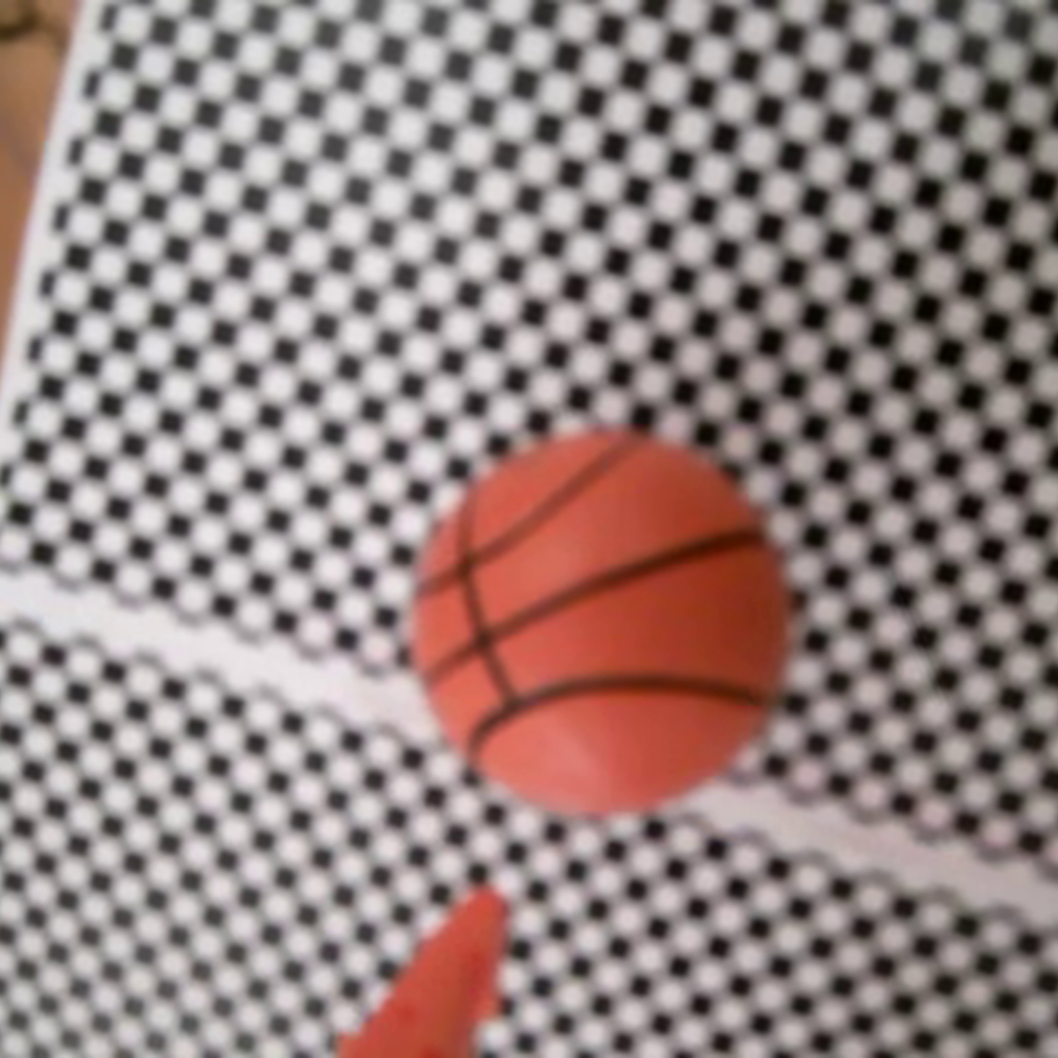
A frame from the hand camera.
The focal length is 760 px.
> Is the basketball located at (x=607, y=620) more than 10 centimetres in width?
no
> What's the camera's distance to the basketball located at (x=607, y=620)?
Roughly 3.6 inches.
